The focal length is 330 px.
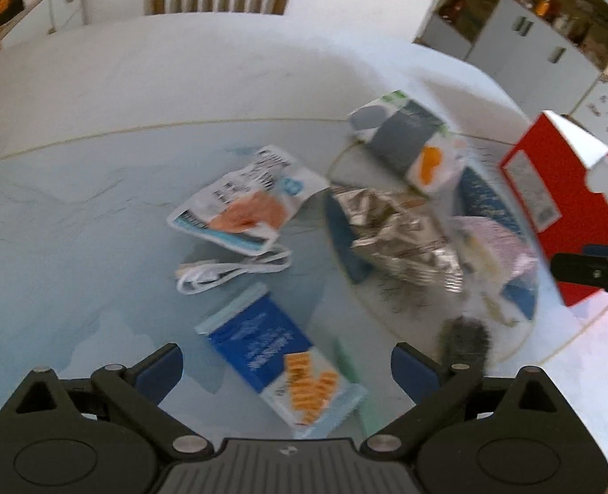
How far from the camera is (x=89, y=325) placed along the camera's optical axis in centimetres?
16.7

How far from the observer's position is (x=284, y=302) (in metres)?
0.209

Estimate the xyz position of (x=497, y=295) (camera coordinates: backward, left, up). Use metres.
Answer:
(-0.262, -0.178, -0.042)

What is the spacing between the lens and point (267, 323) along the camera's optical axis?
7.38 inches

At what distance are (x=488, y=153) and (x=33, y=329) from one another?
1.710 feet

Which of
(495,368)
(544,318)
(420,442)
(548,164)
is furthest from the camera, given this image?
(548,164)

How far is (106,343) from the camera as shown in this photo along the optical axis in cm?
16.5

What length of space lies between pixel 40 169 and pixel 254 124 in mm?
201

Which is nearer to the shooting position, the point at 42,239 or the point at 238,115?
the point at 42,239

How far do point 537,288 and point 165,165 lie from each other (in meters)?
0.377

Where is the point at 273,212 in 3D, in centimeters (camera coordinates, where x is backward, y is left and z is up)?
(-23.3, 2.2, 2.5)

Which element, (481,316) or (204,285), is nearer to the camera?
(204,285)

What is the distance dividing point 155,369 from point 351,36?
560 mm

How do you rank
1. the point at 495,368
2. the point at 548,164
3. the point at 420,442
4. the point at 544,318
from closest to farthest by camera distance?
the point at 420,442 → the point at 495,368 → the point at 544,318 → the point at 548,164

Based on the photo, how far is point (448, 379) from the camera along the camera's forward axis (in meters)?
0.089

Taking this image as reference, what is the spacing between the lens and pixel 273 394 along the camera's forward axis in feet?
0.544

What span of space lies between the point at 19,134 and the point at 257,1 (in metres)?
0.990

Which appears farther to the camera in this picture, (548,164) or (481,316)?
(548,164)

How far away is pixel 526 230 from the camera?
1.081ft

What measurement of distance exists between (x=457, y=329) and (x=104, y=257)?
9.84 inches

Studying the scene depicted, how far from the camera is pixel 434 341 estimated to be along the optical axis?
8.75 inches

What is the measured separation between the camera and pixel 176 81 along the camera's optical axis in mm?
303

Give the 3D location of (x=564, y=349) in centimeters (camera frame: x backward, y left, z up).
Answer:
(-25.6, -27.9, -10.3)
